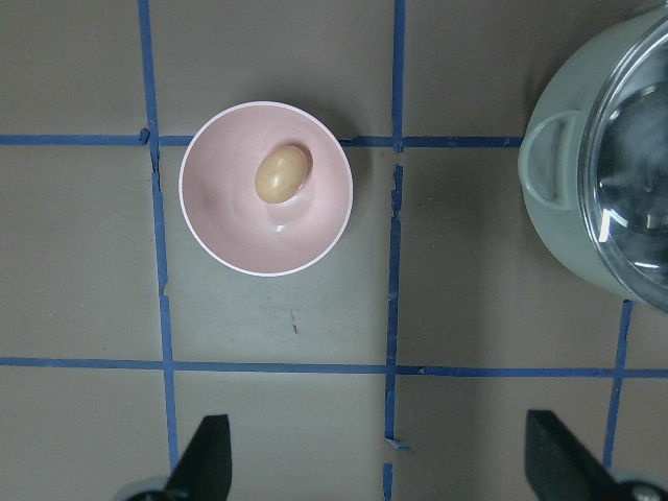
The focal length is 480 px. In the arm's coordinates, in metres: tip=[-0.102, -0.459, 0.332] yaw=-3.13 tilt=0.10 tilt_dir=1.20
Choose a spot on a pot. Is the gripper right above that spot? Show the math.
Pot: pixel (558, 209)
Going straight down, the gripper lands at: (360, 244)
Gap right in the image: about 0.149 m
Gap up in the image: about 0.047 m
Image right, in the arm's axes = (cos(yaw), sin(yaw)) = (cos(-3.13), sin(-3.13)) = (-1.000, -0.012)
Image up, in the arm's axes = (-sin(yaw), cos(yaw)) = (0.012, -1.000)
Move = gap right * image right + gap up * image up = 0.149 * (-1.000, -0.012) + 0.047 * (0.012, -1.000) = (-0.148, -0.049) m
Target = tip + move = (-0.102, -0.459) + (-0.148, -0.049) = (-0.250, -0.508) m
Distance to move = sqrt((-0.148)^2 + (-0.049)^2) = 0.156 m
Lined up (within 0.02 m)? 0.156 >= 0.02, so no
